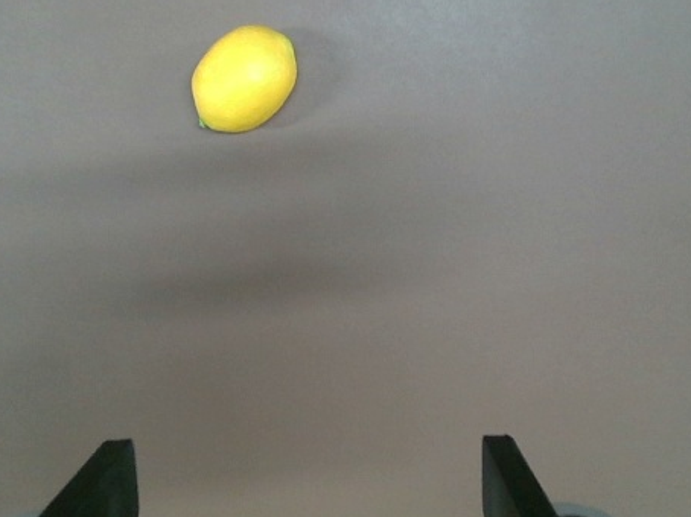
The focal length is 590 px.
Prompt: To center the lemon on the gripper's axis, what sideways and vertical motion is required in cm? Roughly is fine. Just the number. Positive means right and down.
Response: (-6, -14)

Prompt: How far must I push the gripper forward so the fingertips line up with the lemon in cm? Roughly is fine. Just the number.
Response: 25

